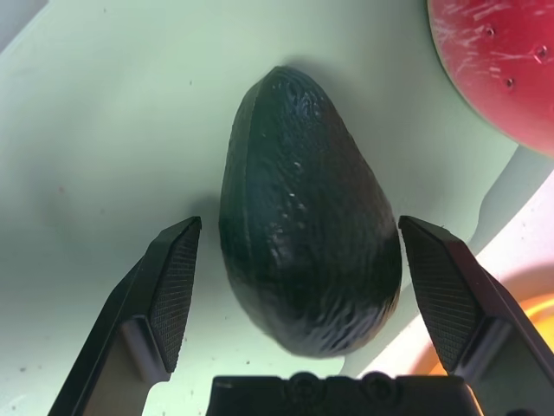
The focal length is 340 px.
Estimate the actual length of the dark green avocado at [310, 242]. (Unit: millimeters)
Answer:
91
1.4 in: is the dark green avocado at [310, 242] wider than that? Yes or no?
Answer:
yes
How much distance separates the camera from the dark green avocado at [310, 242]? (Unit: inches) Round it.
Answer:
4
